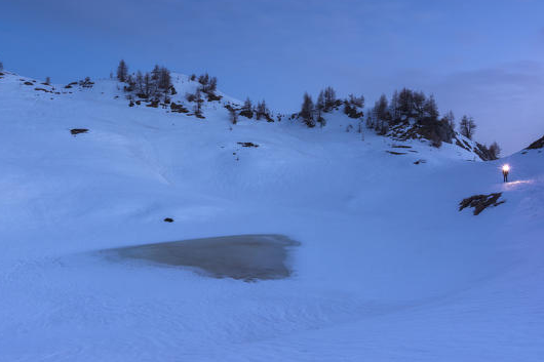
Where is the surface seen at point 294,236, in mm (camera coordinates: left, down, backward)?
(-1447, 3712, -20731)

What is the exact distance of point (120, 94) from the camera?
66.9m

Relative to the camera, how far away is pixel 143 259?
14.9m

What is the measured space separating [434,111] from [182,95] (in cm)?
5608

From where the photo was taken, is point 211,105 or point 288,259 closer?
point 288,259

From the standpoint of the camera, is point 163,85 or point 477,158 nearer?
point 477,158

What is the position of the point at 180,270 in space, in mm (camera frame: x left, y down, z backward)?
(4141, 4011, -13727)

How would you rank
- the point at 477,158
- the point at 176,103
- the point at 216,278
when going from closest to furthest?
the point at 216,278
the point at 477,158
the point at 176,103

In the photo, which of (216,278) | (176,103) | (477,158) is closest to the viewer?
(216,278)

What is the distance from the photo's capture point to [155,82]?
76290mm

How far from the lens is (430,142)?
53048 mm

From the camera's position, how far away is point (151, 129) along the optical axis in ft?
160

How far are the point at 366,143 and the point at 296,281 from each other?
4559 cm

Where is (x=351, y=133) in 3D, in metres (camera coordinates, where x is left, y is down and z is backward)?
(-16.24, -9.68, -64.15)

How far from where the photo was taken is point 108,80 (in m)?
75.2

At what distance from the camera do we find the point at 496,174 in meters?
27.2

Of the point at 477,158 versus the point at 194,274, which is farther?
the point at 477,158

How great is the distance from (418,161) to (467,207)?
19.8 metres

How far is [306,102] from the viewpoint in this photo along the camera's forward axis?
2853 inches

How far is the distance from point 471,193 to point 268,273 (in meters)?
18.8

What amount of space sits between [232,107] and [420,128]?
133ft

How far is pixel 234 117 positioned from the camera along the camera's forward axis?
63.8m

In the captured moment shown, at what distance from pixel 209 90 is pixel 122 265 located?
234 ft
